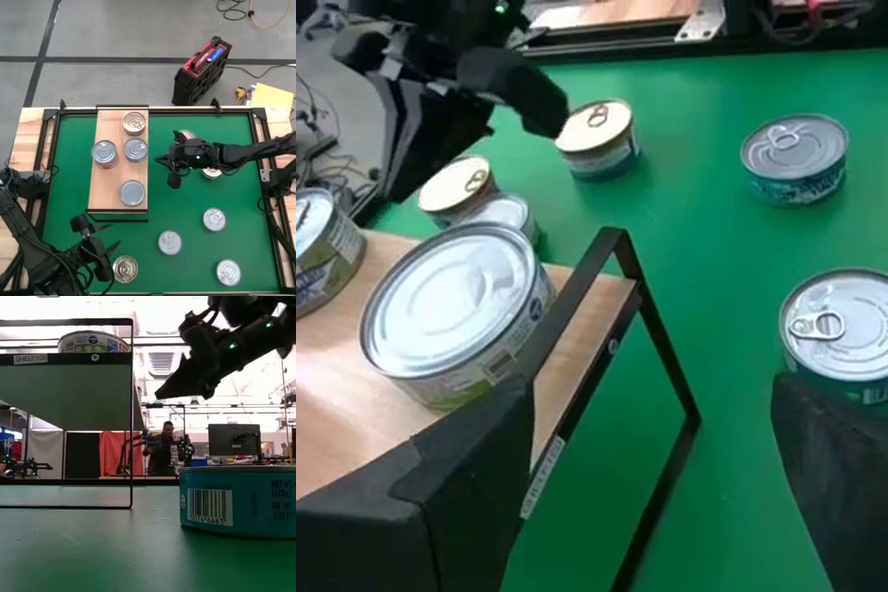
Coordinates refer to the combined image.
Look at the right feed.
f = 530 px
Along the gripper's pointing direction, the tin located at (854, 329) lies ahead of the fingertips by 20 centimeters.
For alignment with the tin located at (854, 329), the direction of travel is right.
